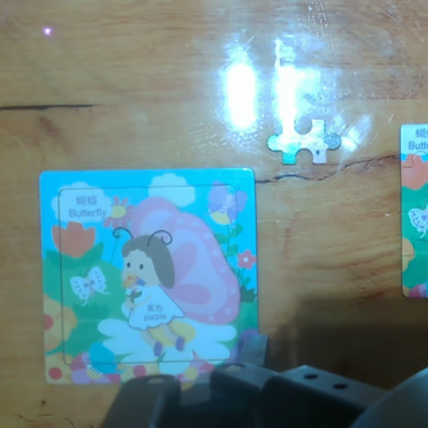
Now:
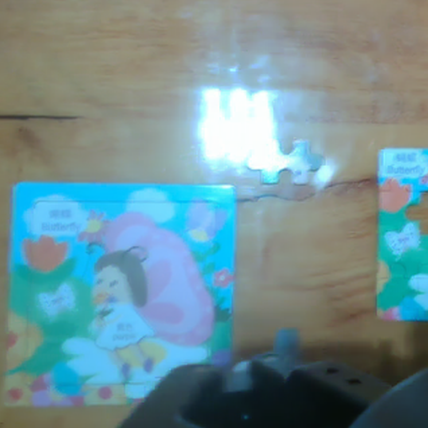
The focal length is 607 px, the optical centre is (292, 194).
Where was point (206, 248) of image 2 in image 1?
[229, 230]
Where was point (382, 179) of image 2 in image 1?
[404, 156]
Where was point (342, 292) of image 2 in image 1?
[365, 271]
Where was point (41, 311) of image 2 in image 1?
[74, 295]
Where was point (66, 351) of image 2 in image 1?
[101, 332]
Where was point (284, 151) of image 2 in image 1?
[302, 131]
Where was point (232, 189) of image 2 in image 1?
[250, 171]
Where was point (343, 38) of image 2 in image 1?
[360, 10]
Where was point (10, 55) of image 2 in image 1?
[26, 46]
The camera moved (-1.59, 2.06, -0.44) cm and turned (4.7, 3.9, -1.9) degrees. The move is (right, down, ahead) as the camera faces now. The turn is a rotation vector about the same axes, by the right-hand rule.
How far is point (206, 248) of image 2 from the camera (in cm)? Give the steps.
Match in image 1: (229, 230)
Lens distortion: small
With the camera's turn undone = (229, 230) rotated by (-4.7, -3.9, 1.9) degrees = (184, 278)
Parallax in y = 278 - 248 = 30 px
Pixels from centre = 278 - 194 = 84 px
Depth = (focal length × move down - pixels from centre × move ahead) / parallax = (607 × 2.06 - 84 × (-0.44)) / 30 = (1250.42 - (-36.96)) / 30 = 1287.38 / 30 = 42.9 cm
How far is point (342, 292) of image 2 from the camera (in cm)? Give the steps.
Match in image 1: (365, 271)
Lens distortion: small
With the camera's turn undone = (365, 271) rotated by (-4.7, -3.9, 1.9) degrees = (321, 323)
Parallax in y = 323 - 292 = 31 px
Pixels from centre = 323 - 194 = 129 px
Depth = (focal length × move down - pixels from centre × move ahead) / parallax = (607 × 2.06 - 129 × (-0.44)) / 31 = (1250.42 - (-56.76)) / 31 = 1307.18 / 31 = 42.2 cm
